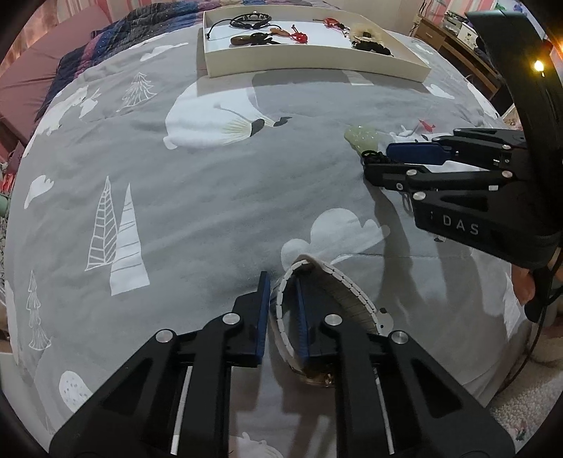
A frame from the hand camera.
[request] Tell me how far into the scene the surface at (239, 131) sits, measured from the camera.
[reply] 6.4 in from the camera.
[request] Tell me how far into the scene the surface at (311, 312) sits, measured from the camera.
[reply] 3.4 in from the camera.
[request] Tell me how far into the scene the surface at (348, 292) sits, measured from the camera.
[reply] 4.5 in from the camera.
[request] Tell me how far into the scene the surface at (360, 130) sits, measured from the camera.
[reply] 6.9 in from the camera.
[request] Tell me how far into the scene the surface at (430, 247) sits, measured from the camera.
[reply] 5.6 in from the camera.
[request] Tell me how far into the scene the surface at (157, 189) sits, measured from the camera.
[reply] 5.5 in from the camera.
